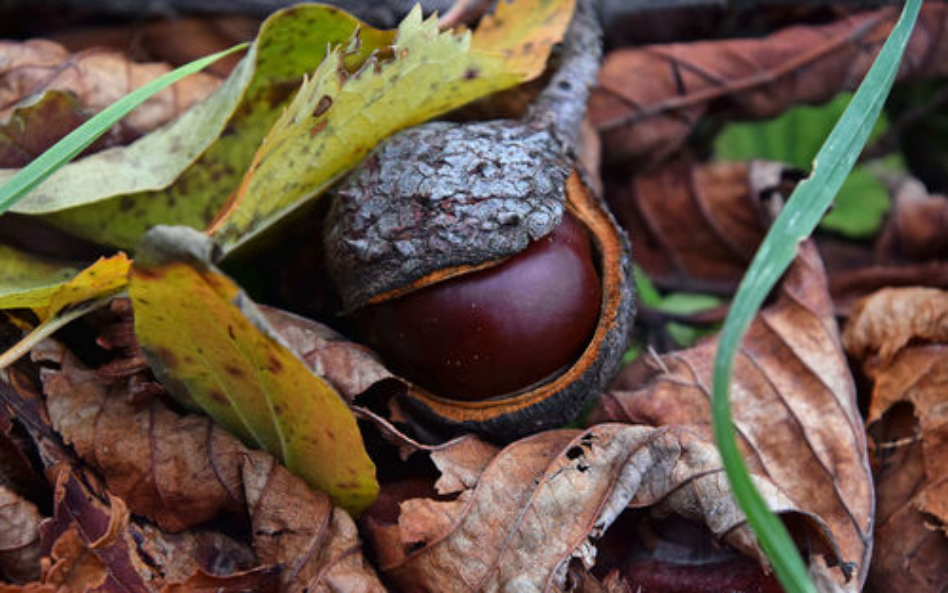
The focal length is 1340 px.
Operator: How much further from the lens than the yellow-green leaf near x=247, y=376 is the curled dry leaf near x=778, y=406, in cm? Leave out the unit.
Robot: 2.6
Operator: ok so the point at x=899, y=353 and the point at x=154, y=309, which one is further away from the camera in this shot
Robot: point at x=899, y=353
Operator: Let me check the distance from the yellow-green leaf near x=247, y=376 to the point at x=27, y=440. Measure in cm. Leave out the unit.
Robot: 3.2
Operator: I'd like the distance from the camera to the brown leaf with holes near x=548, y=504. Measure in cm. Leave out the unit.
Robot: 17.8
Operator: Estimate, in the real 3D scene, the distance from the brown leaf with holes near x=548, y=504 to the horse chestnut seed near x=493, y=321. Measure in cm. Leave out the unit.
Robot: 2.7
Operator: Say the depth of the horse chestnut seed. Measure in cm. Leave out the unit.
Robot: 18.7
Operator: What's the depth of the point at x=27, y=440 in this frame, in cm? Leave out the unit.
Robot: 17.7
